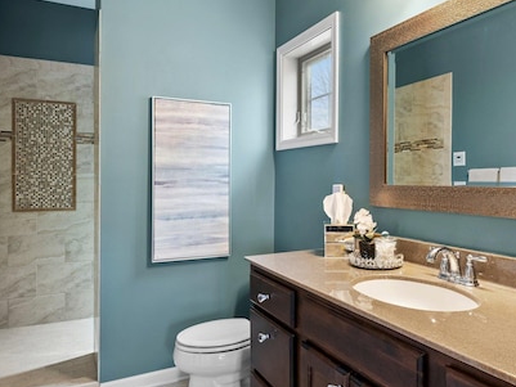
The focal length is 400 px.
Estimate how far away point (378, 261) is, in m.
1.584
